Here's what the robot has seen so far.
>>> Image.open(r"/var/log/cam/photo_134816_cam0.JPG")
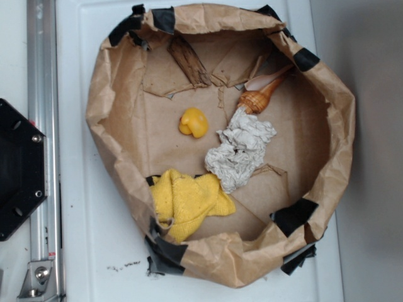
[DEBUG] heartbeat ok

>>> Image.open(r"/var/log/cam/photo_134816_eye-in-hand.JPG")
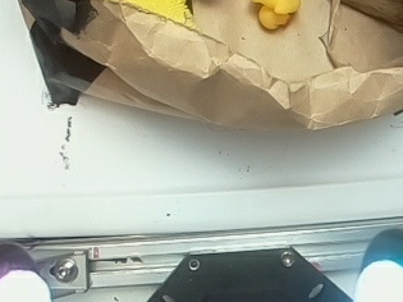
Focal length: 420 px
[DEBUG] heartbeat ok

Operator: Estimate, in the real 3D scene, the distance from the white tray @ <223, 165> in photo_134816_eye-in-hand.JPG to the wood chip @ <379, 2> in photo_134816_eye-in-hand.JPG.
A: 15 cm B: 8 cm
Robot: A
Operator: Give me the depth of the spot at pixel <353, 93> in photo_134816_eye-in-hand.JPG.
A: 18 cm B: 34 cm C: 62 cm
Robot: A
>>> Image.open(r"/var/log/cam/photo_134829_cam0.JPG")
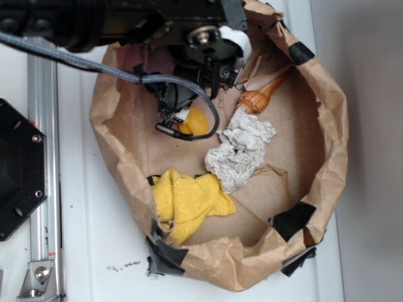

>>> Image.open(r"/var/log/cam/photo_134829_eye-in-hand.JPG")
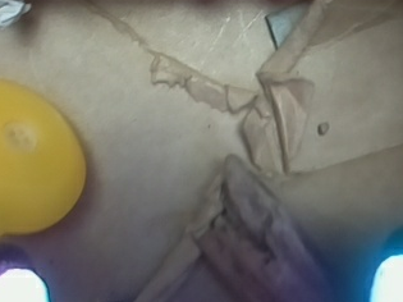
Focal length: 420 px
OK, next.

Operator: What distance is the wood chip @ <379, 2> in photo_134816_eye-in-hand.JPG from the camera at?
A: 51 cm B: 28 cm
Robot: B
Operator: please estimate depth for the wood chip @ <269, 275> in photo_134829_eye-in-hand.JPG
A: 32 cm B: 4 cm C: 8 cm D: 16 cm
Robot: C
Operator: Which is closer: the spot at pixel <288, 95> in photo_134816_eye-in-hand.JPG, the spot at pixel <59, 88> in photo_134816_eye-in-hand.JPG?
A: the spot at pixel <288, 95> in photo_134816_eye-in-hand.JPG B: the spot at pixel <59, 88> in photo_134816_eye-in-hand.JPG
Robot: A
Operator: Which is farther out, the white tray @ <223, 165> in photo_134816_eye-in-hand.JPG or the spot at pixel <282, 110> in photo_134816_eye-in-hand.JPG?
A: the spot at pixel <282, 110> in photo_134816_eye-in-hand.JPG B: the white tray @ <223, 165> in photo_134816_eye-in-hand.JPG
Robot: B
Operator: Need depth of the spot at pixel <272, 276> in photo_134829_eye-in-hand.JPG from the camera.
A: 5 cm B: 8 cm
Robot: B
